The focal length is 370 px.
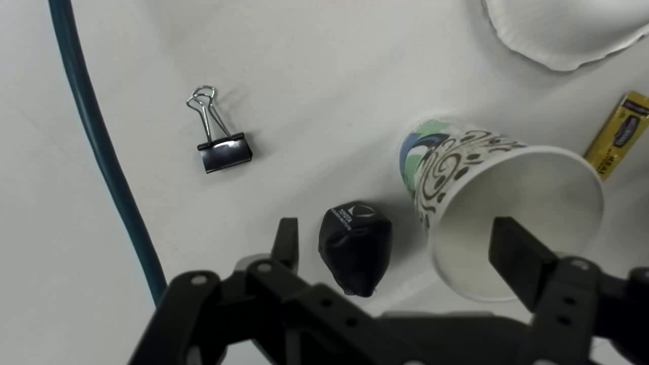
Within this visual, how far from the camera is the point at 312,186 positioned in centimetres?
29.1

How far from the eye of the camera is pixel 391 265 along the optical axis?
1.089ft

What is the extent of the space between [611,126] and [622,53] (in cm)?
5.3

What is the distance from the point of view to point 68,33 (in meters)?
0.165

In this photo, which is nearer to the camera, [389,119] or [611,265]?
[389,119]

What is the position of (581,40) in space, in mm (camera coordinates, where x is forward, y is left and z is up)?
(224, -153, 87)

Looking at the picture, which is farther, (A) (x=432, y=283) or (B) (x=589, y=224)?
(A) (x=432, y=283)

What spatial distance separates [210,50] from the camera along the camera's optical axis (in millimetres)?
246

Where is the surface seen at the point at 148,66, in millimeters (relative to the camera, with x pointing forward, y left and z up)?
(246, 118, 79)

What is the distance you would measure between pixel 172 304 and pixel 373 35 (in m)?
0.213

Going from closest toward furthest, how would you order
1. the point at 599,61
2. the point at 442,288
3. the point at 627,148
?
the point at 599,61
the point at 627,148
the point at 442,288

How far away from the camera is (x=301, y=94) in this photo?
0.261m

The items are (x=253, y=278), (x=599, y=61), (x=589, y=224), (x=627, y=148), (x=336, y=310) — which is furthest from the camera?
(x=627, y=148)

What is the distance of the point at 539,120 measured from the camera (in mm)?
284

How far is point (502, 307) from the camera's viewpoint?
360 mm

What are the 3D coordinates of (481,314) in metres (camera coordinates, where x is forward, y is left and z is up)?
(0.099, -0.041, -0.034)

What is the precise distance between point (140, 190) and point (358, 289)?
0.589 ft

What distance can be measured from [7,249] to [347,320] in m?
0.331

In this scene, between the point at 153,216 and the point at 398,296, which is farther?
the point at 398,296

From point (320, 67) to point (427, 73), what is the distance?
0.247 ft

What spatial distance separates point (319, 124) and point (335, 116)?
0.042 ft

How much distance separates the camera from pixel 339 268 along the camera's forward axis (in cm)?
27.0

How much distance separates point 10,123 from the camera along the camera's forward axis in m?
0.254
